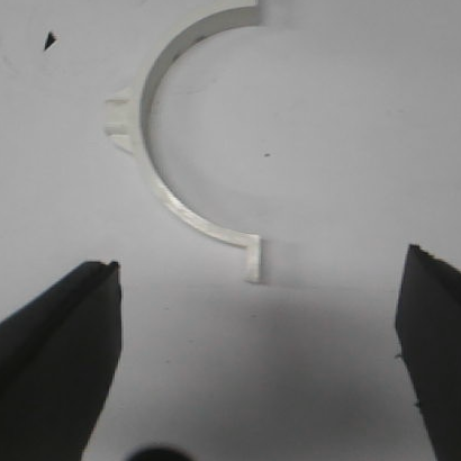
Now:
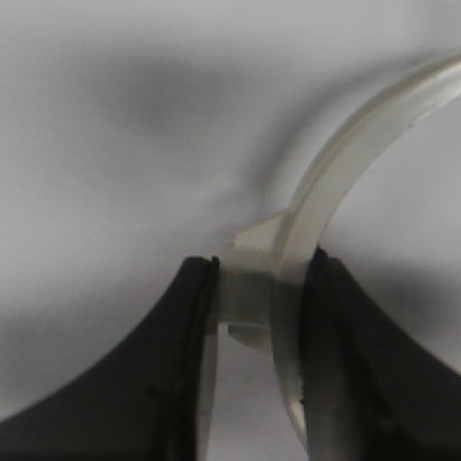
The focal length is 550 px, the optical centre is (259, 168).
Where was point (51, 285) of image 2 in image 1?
[442, 126]
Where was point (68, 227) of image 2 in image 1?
[450, 96]
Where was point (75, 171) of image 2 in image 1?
[453, 68]
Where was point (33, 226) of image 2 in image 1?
[432, 95]
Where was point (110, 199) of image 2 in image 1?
out of view
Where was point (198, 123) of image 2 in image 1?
out of view
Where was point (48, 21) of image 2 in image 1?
out of view
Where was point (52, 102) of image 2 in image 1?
[440, 34]
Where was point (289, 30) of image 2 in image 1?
out of view
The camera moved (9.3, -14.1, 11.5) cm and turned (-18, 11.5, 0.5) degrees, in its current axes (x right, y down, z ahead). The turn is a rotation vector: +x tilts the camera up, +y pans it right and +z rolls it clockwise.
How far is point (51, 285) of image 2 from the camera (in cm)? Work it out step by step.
Same point in image 1: (442, 126)
Lens distortion: small
With the camera's turn undone = (442, 126) rotated by (18, -11.5, -0.5) degrees = (333, -54)
Shift in y = -54 - 285 = -339 px
Pixels from centre = -54 - 168 = -222 px
Depth = (focal length * move down - pixels from centre * move ahead) / shift = (550 * (-14.1) - (-222) * 11.5) / (-339) = (-7755 - (-2553)) / (-339) = -5202 / (-339) = 15.3 cm
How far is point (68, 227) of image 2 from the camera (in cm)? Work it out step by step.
Same point in image 1: (450, 96)
Lens distortion: small
With the camera's turn undone = (450, 96) rotated by (18, -11.5, -0.5) degrees = (343, -87)
Shift in y = -87 - 227 = -314 px
Pixels from centre = -87 - 168 = -255 px
Depth = (focal length * move down - pixels from centre * move ahead) / shift = (550 * (-14.1) - (-255) * 11.5) / (-314) = (-7755 - (-2932.5)) / (-314) = -4822.5 / (-314) = 15.4 cm
